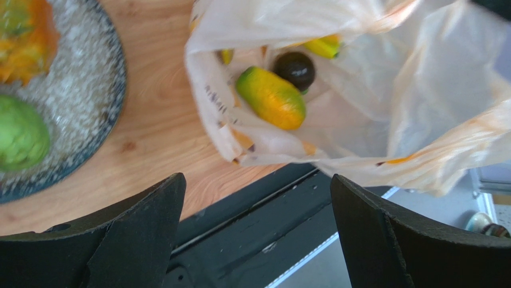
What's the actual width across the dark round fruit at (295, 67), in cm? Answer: about 5.7 cm
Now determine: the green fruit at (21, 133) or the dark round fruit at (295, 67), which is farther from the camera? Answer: the dark round fruit
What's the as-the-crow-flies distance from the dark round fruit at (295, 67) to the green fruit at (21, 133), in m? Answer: about 0.293 m
